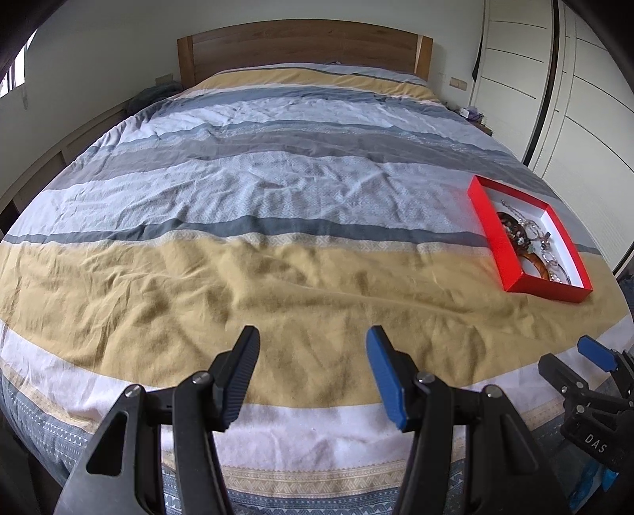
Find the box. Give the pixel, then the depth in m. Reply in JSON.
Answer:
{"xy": [495, 238], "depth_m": 0.249}

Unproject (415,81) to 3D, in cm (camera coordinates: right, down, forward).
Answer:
(64.3, -116.7, 110.5)

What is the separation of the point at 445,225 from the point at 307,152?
0.850ft

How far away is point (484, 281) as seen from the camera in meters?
0.22

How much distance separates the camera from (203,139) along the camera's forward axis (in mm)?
462

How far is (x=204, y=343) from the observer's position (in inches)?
6.68

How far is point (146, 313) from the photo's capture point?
0.591ft

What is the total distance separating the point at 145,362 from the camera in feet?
0.50

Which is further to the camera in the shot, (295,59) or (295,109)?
(295,59)

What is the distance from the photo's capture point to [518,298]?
0.662ft

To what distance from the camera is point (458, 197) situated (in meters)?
0.33

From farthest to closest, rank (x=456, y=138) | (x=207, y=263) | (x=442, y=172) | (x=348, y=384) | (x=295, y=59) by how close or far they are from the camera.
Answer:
(x=295, y=59), (x=456, y=138), (x=442, y=172), (x=207, y=263), (x=348, y=384)

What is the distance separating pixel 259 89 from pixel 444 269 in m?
1.17

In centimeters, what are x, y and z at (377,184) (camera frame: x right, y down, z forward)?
(9.4, -12.2, 33.7)

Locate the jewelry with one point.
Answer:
[527, 242]

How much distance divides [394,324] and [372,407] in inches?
2.73

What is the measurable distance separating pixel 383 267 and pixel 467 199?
22.9cm

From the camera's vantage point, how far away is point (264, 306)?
0.629ft

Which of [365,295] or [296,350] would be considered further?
[365,295]
